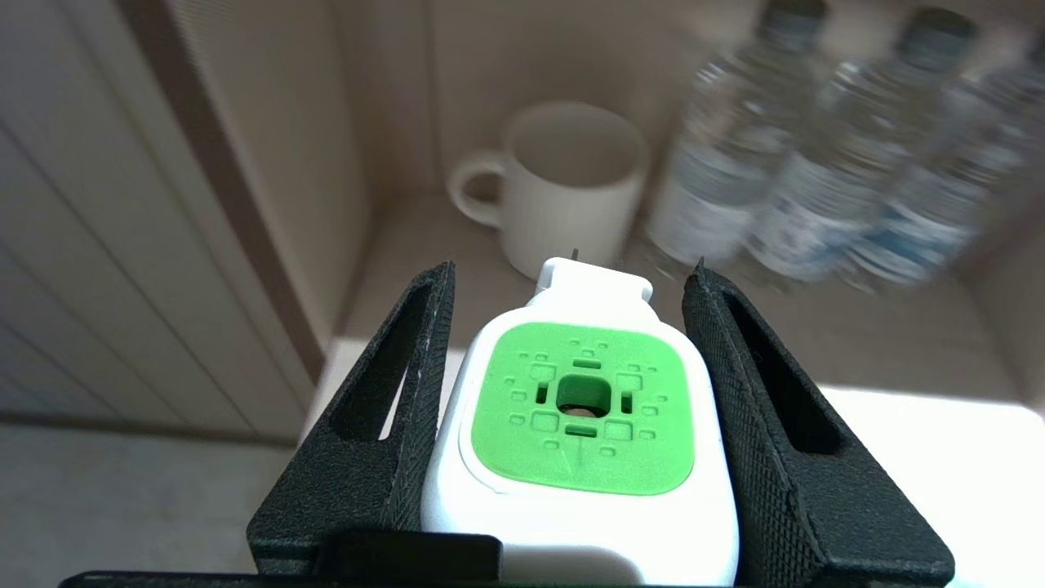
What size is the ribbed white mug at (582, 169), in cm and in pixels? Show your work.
Actual size ~ 12.4 cm
Endpoints: (502, 246), (630, 125)
Size in pixels = sqrt((630 - 502)**2 + (246 - 125)**2) = 176 px
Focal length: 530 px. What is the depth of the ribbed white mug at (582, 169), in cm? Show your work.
Depth = focal length * actual size / size in pixels = 530 * 12.4 / 176 = 37.3 cm
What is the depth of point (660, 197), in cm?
37.5
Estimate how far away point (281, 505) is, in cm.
7.3
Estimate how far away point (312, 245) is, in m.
0.311
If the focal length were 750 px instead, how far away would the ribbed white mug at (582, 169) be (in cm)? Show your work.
Depth = focal length * actual size / size in pixels = 750 * 12.4 / 176 = 52.8 cm
